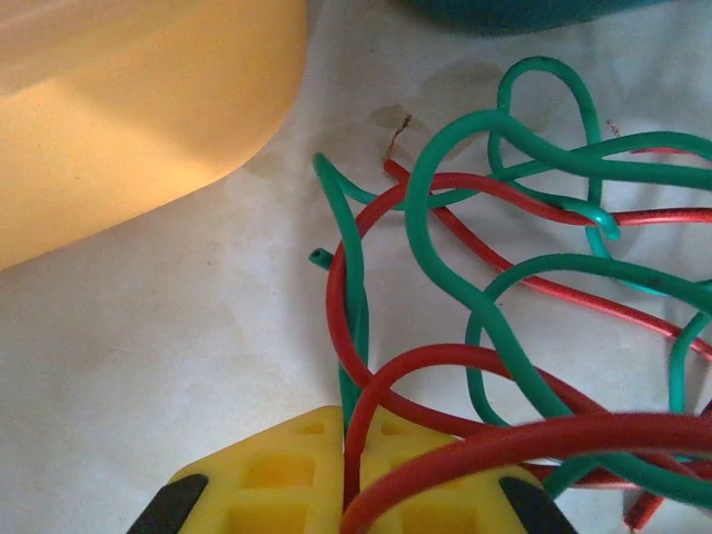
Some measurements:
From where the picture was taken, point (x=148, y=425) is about 9.9 cm away.
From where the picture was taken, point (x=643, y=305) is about 10.5 cm away.
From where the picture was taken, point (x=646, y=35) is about 12.4 cm away.
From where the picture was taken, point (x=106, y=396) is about 10.1 cm away.
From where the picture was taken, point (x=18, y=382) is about 10.1 cm away.
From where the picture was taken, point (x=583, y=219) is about 10.1 cm away.
